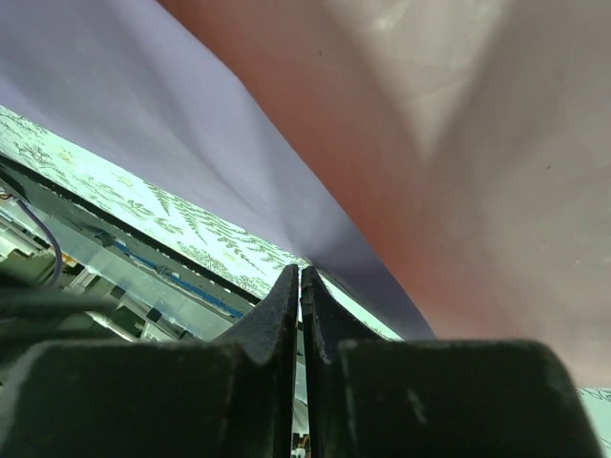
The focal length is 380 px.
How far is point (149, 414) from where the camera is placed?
3.0 centimetres

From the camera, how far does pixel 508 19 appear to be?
55mm

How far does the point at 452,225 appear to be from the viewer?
9.8 cm

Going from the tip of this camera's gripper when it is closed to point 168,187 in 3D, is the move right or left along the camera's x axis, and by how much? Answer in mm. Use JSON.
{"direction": "left", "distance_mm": 60}

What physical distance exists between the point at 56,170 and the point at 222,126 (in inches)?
9.37

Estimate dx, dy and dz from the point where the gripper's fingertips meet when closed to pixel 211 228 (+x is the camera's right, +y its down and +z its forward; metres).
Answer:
(-0.048, -0.019, 0.054)

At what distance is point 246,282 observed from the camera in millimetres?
257

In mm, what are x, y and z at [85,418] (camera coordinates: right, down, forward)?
(-18, 15, 30)

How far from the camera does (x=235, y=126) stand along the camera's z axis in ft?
0.360

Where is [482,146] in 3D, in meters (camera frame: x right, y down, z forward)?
(0.036, -0.017, 0.075)

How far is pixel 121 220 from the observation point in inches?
12.31

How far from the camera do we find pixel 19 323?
107mm

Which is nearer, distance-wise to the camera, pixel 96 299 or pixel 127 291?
pixel 96 299

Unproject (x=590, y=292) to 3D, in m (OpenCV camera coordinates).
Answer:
(0.072, 0.015, 0.092)

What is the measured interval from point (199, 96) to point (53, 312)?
3.11 inches

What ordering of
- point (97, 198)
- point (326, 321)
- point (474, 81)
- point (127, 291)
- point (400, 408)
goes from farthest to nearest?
point (127, 291), point (97, 198), point (326, 321), point (474, 81), point (400, 408)

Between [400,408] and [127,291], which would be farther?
[127,291]

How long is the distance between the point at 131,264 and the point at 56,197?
11.6cm

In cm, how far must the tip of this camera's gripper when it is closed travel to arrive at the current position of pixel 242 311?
20.6

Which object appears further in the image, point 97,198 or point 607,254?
point 97,198

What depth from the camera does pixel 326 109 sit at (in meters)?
0.088

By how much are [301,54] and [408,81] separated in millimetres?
24

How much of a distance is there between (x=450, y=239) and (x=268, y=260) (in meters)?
0.111

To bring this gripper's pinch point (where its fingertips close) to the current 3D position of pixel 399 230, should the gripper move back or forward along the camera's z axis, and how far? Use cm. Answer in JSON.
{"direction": "back", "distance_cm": 3.8}

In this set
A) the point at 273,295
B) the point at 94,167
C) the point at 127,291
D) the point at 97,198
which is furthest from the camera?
the point at 127,291

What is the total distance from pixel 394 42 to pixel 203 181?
0.325 feet

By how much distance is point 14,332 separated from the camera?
0.351 ft
